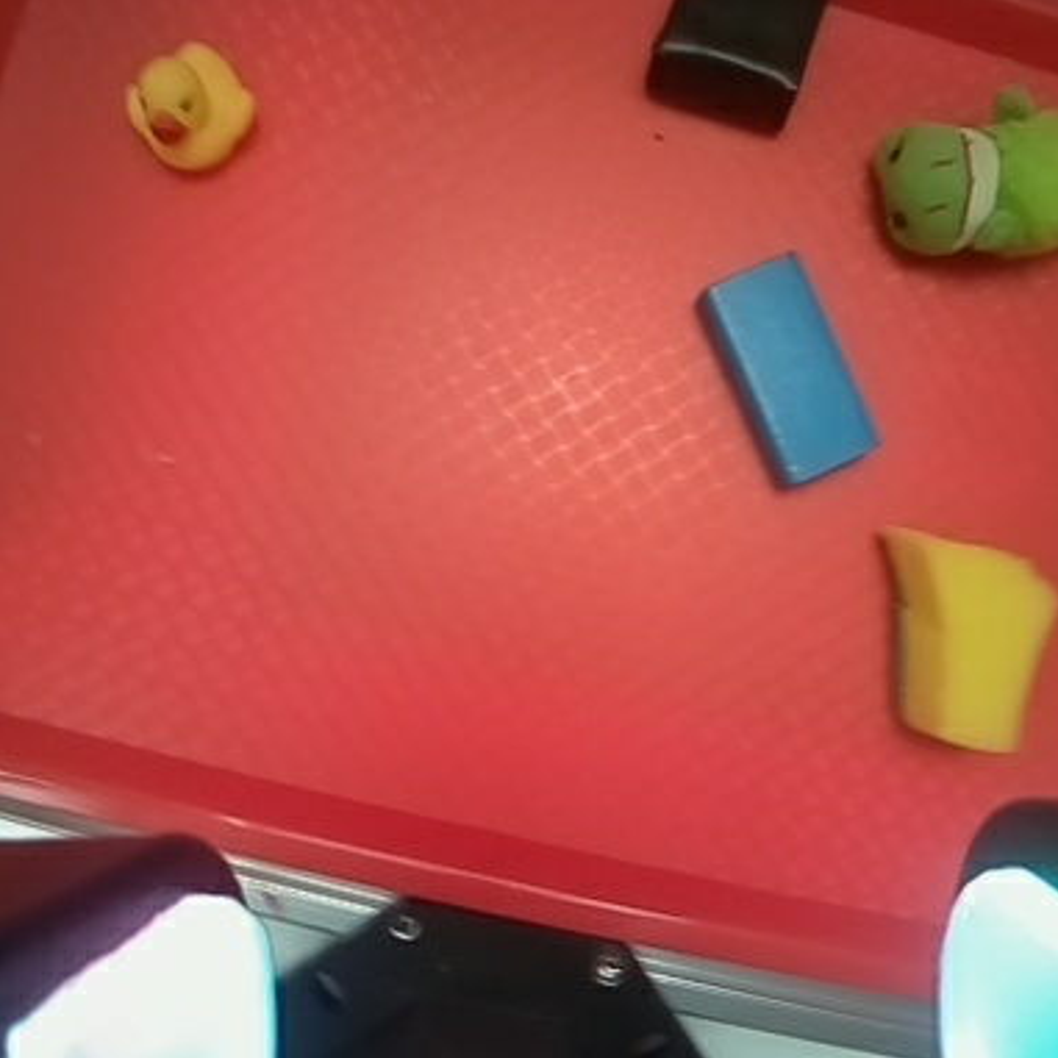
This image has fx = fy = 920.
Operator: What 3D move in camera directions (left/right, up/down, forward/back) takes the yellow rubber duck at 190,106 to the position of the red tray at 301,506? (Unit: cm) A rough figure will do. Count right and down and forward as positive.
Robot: [3, 11, 2]
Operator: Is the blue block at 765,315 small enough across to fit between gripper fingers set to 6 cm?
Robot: Yes
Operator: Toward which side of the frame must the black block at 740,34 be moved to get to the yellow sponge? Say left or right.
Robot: right
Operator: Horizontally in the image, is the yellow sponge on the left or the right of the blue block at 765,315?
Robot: right
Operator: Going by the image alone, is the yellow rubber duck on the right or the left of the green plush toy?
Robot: left
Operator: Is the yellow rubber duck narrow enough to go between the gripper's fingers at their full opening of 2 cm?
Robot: No
